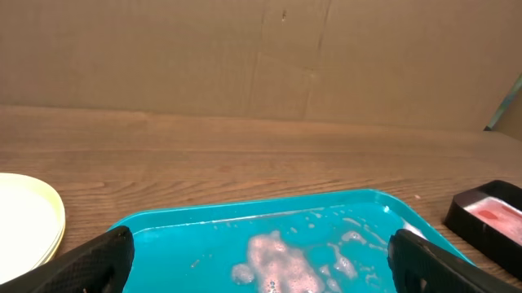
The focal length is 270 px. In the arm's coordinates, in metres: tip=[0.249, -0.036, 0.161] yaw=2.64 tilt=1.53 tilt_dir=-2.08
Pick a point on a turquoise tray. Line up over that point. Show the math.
Turquoise tray: at (299, 244)
Going straight down, the gripper lands: below the image
Offset right in the image ~ 0.077 m
Offset up in the image ~ 0.157 m
Image right, in the arm's axes = (cos(yaw), sin(yaw)) = (cos(2.64), sin(2.64)) = (-0.877, 0.481)
Image up, in the arm's axes = (-sin(yaw), cos(yaw)) = (-0.481, -0.877)
Move = offset right * image right + offset up * image up = 0.077 * (-0.877, 0.481) + 0.157 * (-0.481, -0.877) = (-0.143, -0.101) m
Target = tip + move = (0.249, -0.036) + (-0.143, -0.101) = (0.106, -0.137) m
Length of the move = sqrt((-0.143)**2 + (-0.101)**2) = 0.175 m
Lined up already (within 0.02 m)? 0.175 >= 0.02, so no
